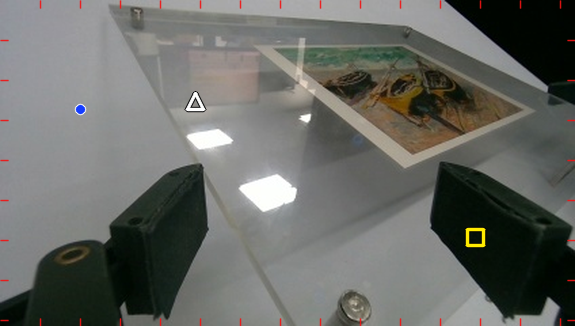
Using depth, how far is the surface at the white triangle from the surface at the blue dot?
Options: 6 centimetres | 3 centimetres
6 centimetres
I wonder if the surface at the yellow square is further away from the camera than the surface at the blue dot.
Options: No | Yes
No
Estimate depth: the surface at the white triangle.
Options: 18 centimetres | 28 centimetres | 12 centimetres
18 centimetres
